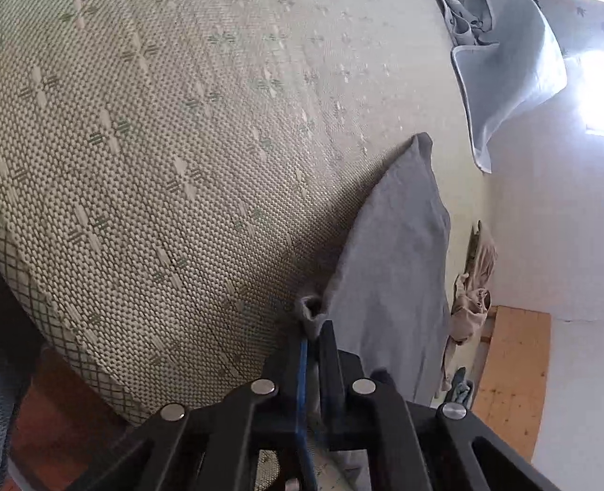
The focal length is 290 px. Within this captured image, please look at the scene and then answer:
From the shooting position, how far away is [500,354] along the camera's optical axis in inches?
48.49

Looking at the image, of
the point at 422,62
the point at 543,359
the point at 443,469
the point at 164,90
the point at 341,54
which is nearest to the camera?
the point at 443,469

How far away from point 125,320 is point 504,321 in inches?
73.74

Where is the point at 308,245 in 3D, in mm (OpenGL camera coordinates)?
(3, 0, -164)

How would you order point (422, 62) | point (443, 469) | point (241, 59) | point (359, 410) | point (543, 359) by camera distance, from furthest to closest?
point (543, 359) > point (422, 62) > point (241, 59) > point (359, 410) > point (443, 469)

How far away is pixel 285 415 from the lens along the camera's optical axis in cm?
7.0

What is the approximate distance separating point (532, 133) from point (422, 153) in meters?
1.196

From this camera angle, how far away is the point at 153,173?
9.4 centimetres

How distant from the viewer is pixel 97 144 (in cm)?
7.6

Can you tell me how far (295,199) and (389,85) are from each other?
0.598 ft

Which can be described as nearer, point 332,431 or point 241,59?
point 332,431

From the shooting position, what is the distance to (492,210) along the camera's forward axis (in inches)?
49.02

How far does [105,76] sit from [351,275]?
168 mm

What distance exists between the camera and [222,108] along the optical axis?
114 mm

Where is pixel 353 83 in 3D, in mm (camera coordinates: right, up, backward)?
(38, 123, -194)

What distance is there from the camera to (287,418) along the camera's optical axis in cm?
6.8

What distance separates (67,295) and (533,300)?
194.3cm

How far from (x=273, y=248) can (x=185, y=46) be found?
0.343 feet

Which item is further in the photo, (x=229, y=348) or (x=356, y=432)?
(x=229, y=348)

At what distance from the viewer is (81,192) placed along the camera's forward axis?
74mm

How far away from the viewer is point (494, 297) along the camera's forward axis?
1481mm

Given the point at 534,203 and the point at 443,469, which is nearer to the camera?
the point at 443,469

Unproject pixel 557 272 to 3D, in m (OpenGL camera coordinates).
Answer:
(1.419, -0.135, -1.147)
